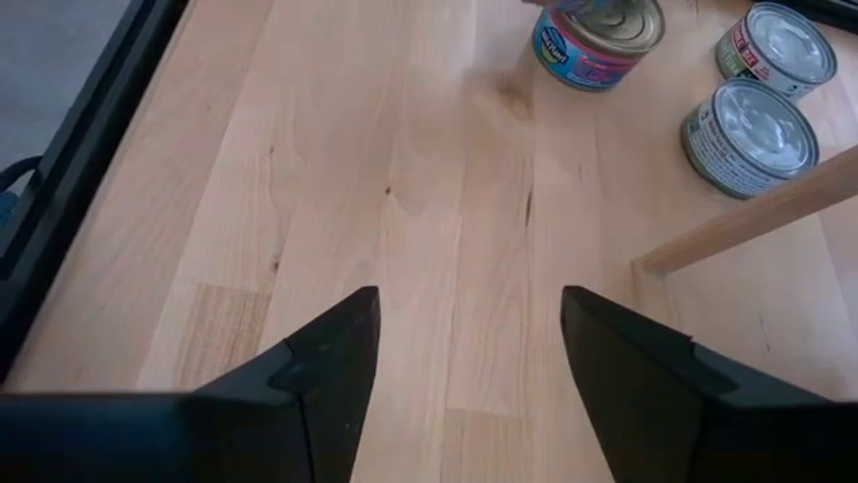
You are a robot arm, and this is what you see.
**Question:** Which direction, left or right, would the blue-and-red-labelled can at pixel x=591, y=46 travel in this view if relocated farther from the gripper on the same side?
Options: right | left
**Answer:** right

**Question:** To move the view from the salmon can at pixel x=748, y=138 over to the blue-and-red-labelled can at pixel x=591, y=46, should the frame pan right or left?
Options: right | left
**Answer:** left

